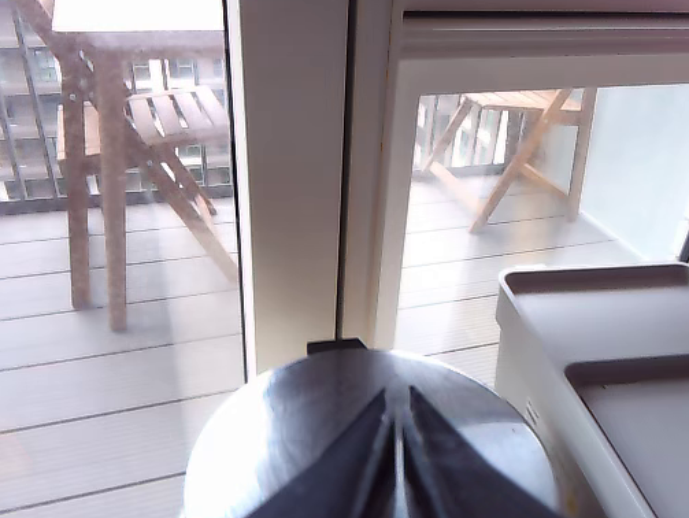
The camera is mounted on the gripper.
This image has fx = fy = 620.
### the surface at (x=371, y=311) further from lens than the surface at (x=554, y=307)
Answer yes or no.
yes

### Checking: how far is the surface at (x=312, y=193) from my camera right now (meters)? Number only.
0.662

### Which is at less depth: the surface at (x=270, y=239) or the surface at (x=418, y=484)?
surface at (x=418, y=484)

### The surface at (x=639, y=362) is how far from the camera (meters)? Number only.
0.568

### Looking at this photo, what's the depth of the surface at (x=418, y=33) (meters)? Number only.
0.629

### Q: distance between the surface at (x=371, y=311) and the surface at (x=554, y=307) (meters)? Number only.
0.226

